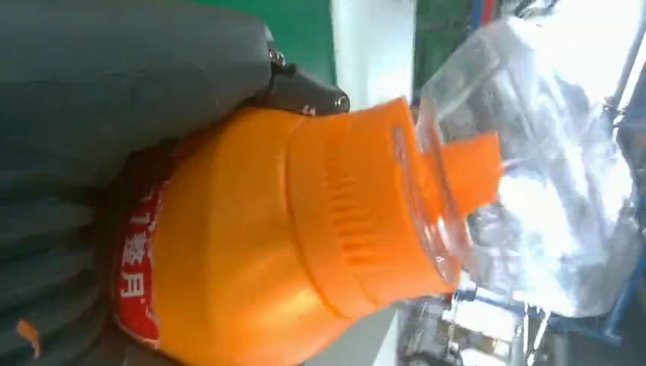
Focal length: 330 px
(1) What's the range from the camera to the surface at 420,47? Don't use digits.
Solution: One hundred ninety-seven centimetres
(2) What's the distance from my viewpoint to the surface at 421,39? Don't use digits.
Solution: One hundred ninety-five centimetres
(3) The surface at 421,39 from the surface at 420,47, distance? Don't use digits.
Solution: Five centimetres
